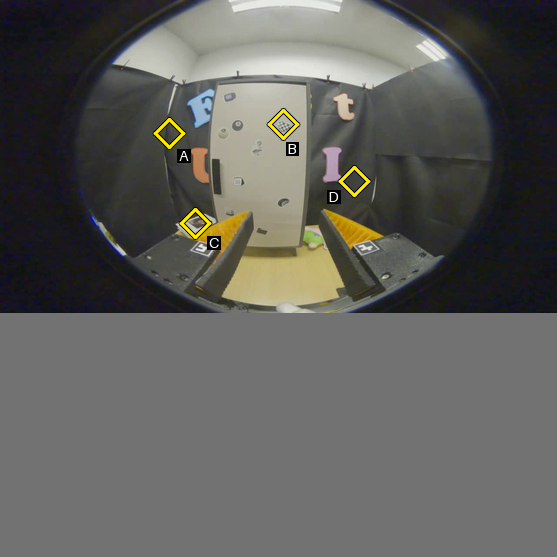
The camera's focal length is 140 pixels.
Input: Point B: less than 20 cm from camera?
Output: no
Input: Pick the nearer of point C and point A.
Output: point C
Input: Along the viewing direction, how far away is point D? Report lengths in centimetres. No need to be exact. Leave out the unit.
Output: 105
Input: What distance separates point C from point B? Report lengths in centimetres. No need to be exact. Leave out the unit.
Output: 80
